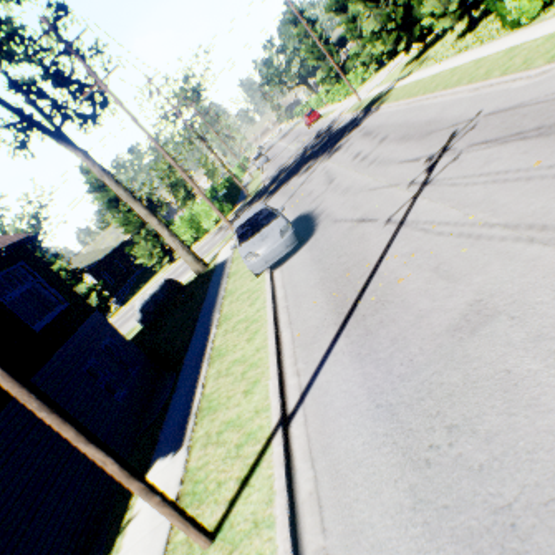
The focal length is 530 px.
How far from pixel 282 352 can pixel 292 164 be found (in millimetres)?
33870

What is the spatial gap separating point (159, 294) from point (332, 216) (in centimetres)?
1369

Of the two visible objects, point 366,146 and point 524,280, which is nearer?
point 524,280

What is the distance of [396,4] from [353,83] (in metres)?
25.2

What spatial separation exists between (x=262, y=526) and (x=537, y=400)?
11.1 feet

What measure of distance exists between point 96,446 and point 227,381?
5056 mm

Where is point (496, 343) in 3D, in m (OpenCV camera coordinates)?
(2.46, 0.75, 5.67)

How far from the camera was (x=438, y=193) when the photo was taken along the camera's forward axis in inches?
443

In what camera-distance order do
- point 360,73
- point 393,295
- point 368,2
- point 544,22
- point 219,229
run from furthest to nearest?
point 360,73, point 219,229, point 368,2, point 544,22, point 393,295

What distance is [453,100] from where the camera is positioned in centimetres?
1815

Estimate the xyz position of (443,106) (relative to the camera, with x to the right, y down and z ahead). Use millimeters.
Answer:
(5903, -5951, 18448)

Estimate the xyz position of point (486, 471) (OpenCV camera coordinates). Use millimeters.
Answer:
(1833, 1693, 4370)

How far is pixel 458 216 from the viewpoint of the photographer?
9425 millimetres

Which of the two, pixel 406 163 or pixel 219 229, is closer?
pixel 406 163

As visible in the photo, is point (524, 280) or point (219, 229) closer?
point (524, 280)

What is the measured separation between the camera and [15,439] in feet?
42.7

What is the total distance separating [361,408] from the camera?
667 centimetres

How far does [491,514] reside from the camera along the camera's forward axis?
3992 mm

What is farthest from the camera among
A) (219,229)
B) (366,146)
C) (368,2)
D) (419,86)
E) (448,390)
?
(219,229)

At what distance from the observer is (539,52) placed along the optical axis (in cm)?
1435

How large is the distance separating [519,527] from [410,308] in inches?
173

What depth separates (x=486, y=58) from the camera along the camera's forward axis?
1919cm

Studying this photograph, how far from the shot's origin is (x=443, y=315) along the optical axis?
7013 mm
